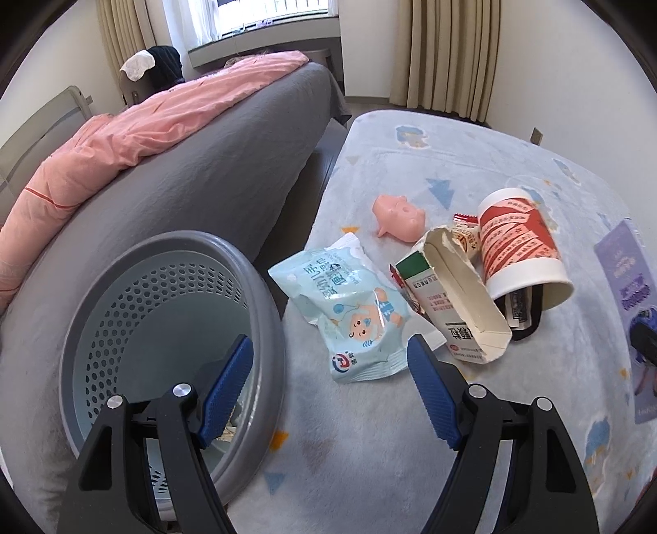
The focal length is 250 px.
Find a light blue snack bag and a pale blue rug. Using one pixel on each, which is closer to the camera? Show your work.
Light blue snack bag: pixel (349, 321), depth ≈ 15.1 cm
Pale blue rug: pixel (411, 431), depth ≈ 12.9 cm
Compare the depths: 12.9 < 15.1
Answer: pale blue rug
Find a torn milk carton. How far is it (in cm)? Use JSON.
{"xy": [456, 300], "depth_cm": 12.4}
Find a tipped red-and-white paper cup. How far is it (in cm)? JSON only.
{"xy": [522, 242], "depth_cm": 12.1}
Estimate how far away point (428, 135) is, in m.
0.330
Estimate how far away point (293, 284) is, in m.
0.169
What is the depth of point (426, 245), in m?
0.128
